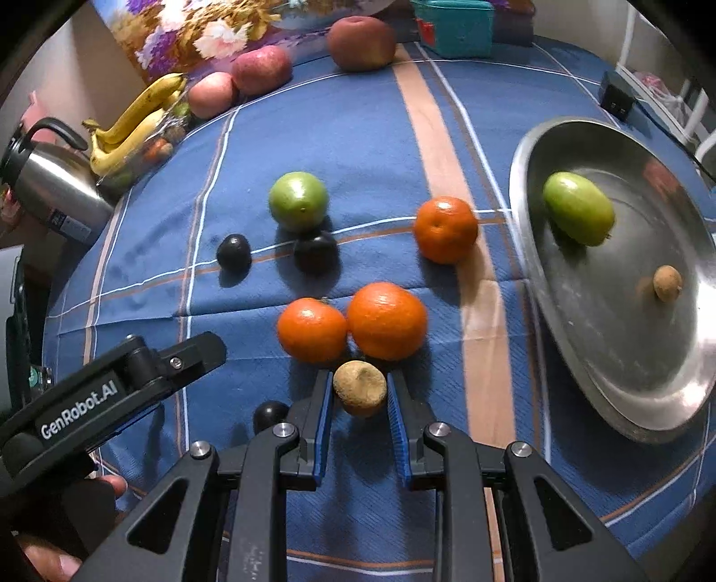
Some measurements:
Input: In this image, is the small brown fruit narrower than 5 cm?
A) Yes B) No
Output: A
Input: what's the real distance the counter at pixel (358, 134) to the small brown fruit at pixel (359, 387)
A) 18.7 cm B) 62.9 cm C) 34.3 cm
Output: A
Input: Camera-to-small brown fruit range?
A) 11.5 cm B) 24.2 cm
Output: A
